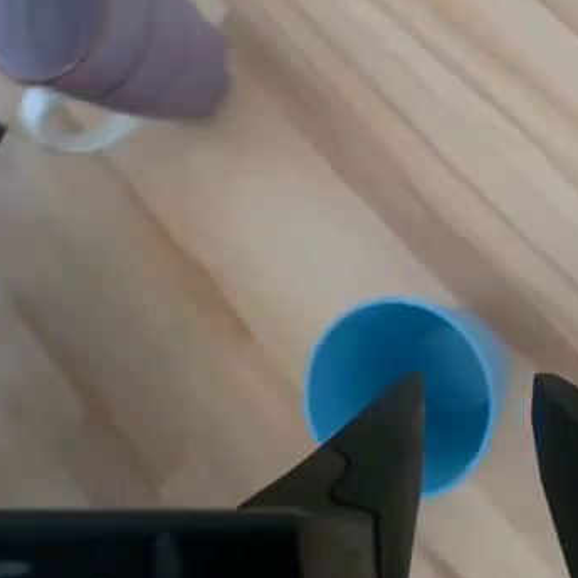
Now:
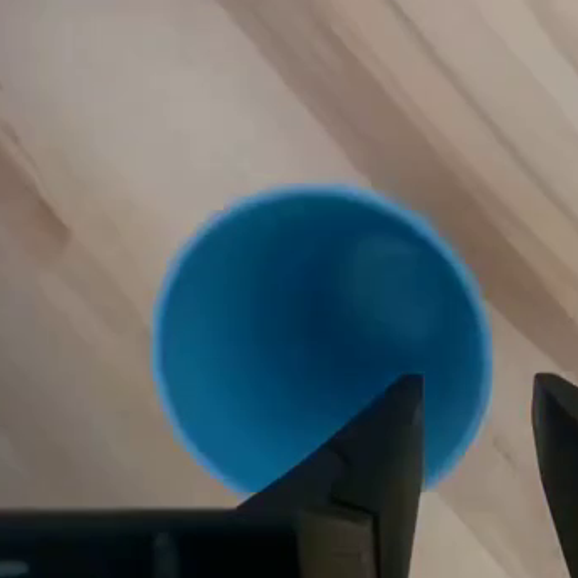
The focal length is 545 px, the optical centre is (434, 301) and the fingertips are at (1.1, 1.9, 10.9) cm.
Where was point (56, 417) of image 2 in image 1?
[242, 460]
